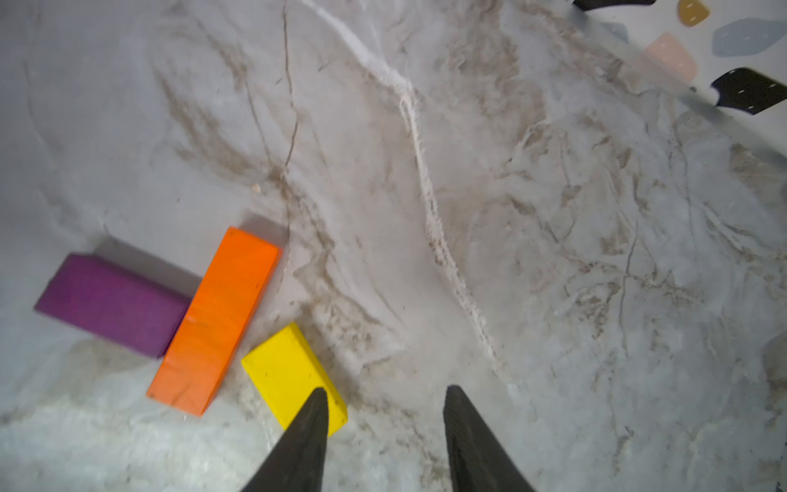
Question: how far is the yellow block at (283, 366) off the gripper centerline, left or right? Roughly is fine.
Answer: 2 inches left

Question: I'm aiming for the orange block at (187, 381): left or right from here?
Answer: left

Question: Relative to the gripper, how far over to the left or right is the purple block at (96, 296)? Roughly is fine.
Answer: 6 inches left

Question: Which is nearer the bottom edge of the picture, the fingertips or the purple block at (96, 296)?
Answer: the fingertips

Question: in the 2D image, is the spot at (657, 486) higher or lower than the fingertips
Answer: lower

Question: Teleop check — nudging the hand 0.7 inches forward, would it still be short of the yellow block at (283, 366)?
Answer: yes

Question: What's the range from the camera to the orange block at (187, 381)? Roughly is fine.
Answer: 6 inches

